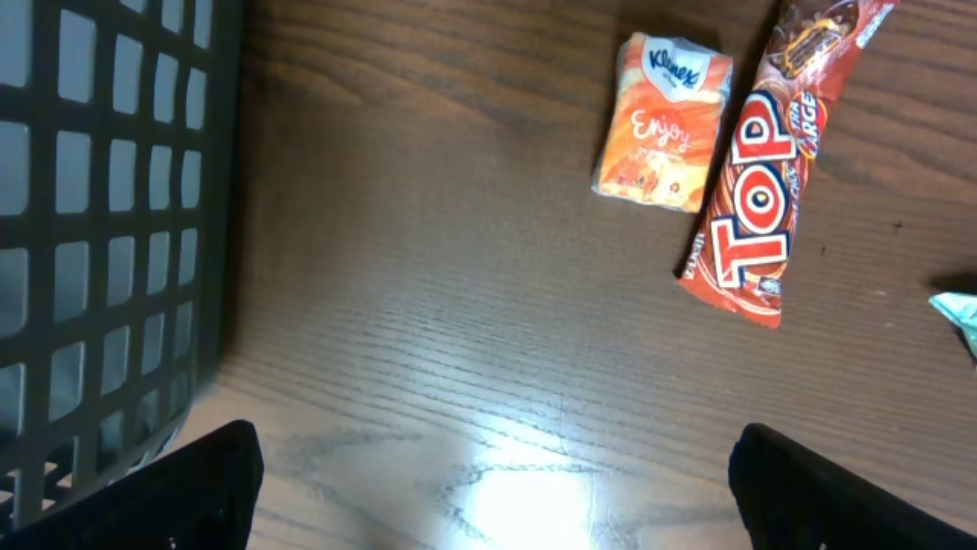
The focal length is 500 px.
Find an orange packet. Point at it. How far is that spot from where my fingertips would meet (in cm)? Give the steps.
Where the fingertips would meet: at (487, 452), depth ≈ 9.5 cm
Orange packet: at (673, 74), depth ≈ 22.6 cm
Ahead = object depth - fingertip depth = 22.6 - 9.5 = 13.1 cm
Right of the fingertips ≈ 8.4 cm
Down from the fingertips ≈ -12.6 cm
Total distance = sqrt(ahead^2 + right^2 + down^2) = sqrt(13.1^2 + 8.4^2 + (-12.6)^2) = 20.0 cm
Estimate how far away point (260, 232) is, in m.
0.286
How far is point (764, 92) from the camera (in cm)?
23.1
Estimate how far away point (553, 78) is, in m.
0.260
